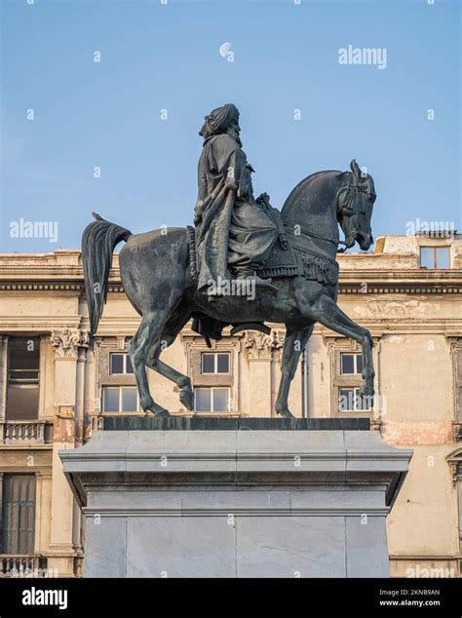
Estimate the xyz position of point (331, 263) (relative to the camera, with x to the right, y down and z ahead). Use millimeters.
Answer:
(1228, -552, 22203)

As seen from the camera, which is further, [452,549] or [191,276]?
[452,549]

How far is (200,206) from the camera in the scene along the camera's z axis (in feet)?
72.5

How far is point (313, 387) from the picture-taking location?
51.8 m

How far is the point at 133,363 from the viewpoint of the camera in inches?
864

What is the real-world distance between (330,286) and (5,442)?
3054cm

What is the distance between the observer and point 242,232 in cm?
2181

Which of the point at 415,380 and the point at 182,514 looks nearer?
the point at 182,514

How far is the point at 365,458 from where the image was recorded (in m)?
20.6

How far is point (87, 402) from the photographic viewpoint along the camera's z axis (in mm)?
51875

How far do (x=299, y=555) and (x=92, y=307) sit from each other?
14.0 ft

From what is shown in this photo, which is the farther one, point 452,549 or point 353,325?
point 452,549

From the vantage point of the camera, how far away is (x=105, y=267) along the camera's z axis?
22391 mm

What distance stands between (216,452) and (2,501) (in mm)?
31360

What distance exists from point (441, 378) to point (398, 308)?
235 centimetres

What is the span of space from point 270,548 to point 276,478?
2.60ft

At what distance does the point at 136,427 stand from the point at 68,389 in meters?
30.9

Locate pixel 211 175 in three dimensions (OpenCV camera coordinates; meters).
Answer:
(-0.24, -1.63, 22.28)

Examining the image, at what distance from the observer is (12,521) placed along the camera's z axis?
2010 inches

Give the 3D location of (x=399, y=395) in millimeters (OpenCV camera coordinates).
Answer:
(4789, 2457, 51938)

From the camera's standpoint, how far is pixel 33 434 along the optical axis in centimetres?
5147
